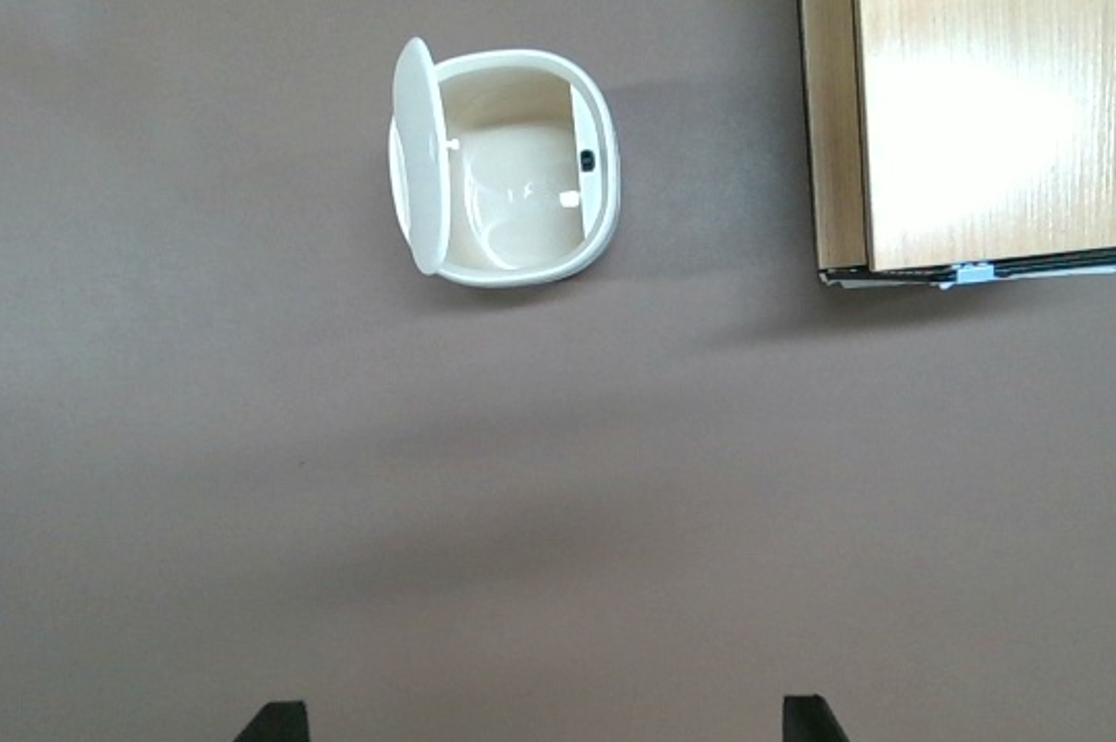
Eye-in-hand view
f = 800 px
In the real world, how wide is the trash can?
0.132m
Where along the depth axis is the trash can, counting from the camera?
0.590m
